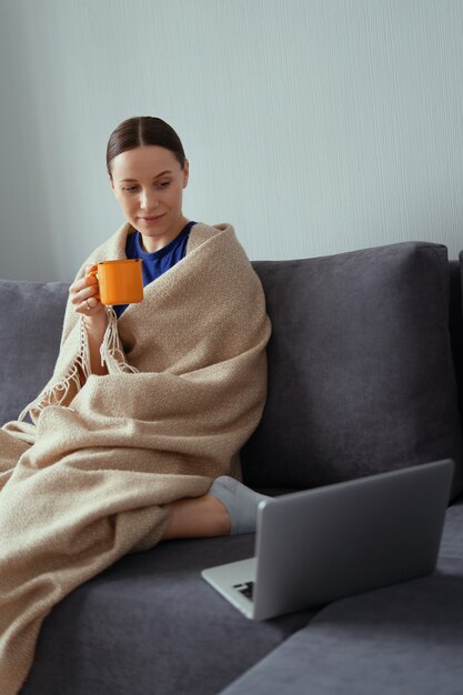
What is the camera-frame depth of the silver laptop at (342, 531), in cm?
122.0
